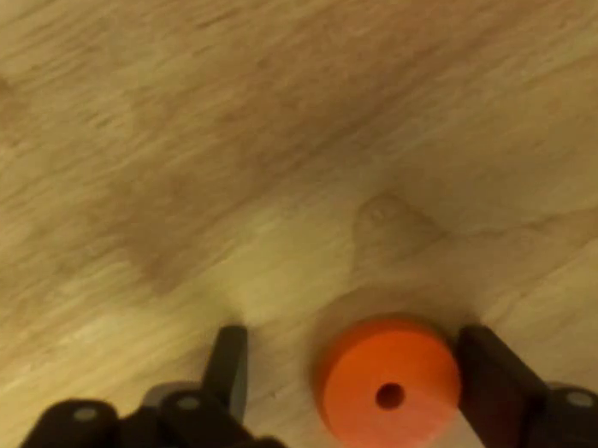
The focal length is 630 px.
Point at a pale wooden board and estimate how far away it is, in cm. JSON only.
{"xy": [38, 172], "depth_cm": 15.1}
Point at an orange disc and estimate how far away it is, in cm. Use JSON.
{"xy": [387, 381], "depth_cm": 15.9}
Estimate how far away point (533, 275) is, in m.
0.164
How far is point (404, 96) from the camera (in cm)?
14.9
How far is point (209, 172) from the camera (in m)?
0.153
